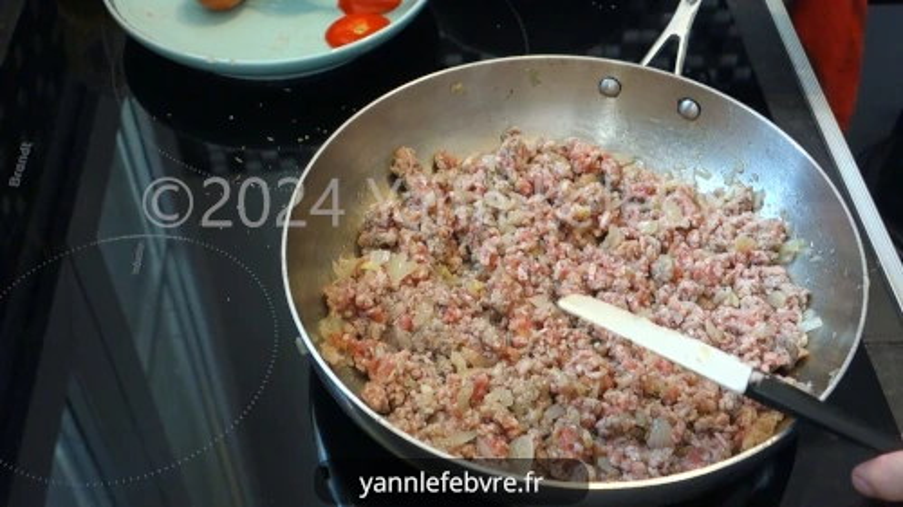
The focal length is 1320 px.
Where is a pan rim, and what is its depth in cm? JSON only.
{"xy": [557, 482], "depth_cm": 57.2}
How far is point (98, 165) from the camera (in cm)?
74.5
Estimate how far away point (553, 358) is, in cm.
65.0
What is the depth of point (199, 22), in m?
0.803
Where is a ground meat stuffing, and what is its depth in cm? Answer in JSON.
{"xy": [537, 358], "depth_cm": 65.1}
